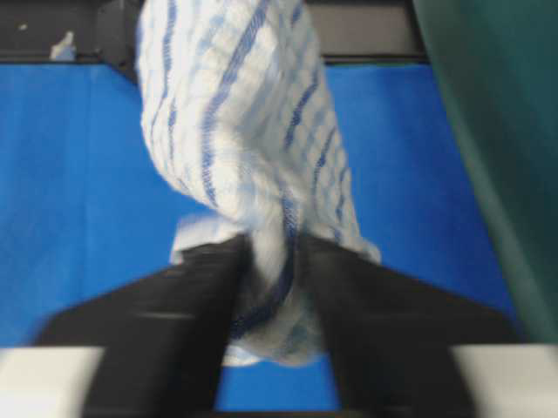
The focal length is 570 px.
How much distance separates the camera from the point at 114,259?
0.548 meters

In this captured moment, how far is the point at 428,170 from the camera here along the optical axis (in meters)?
0.653

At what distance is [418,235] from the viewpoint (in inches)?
23.82

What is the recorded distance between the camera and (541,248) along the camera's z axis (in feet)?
1.838

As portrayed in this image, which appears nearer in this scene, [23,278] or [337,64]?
[23,278]

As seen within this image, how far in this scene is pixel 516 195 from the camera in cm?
59.2

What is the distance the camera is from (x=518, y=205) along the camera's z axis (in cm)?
59.0

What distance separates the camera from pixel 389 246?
59.4cm

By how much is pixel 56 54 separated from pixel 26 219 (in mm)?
233

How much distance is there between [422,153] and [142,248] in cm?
33.9

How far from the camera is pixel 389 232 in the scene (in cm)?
60.3

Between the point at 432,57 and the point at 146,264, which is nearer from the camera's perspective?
the point at 146,264

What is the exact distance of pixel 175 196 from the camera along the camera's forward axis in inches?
23.33

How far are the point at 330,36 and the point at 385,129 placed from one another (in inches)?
6.45

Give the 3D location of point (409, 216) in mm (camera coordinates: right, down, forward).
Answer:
(145, -1, 616)

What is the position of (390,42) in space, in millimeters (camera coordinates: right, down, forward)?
(153, -234, 755)

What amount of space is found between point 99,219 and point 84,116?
141mm

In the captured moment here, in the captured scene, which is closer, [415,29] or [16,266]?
[16,266]

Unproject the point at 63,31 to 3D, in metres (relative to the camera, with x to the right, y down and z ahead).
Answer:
(-0.266, -0.233, 0.709)

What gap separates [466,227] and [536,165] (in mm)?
98

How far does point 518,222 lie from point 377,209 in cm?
14.5
